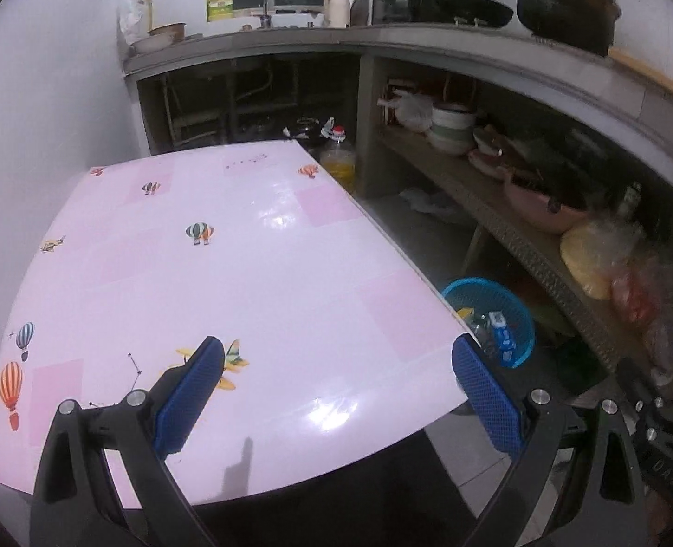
Question: The basket at (491, 318) farther than the surface at (236, 459) by? (Unit: cm) Digits only. Write 'null' for anything that's not in the picture.
Answer: 45.8

Question: Next, the distance between the pink balloon-print table at (198, 266) and the surface at (501, 287). (Unit: cm) Digits only. Write 'null' for anything that's not in the picture.
Answer: 66.5

Question: Is the surface at (289, 301) or the surface at (533, 83) the nearer one?
Answer: surface at (289, 301)

Question: How far away does the surface at (359, 188) sit from the point where this was shot? (Unit: cm) Digits only.
Answer: 127.2

